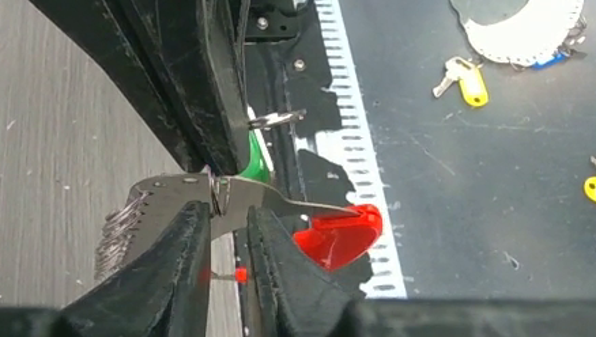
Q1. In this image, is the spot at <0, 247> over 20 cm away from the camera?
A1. yes

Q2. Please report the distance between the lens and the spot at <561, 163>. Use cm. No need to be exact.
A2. Close to 55 cm.

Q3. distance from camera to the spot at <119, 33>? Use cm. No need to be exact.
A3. I'd estimate 10 cm.

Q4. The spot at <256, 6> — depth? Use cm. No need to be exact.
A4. The camera is 55 cm from the spot at <256, 6>.

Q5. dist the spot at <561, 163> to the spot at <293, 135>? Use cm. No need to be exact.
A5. approx 24 cm

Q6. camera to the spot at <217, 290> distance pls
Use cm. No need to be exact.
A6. The depth is 44 cm.

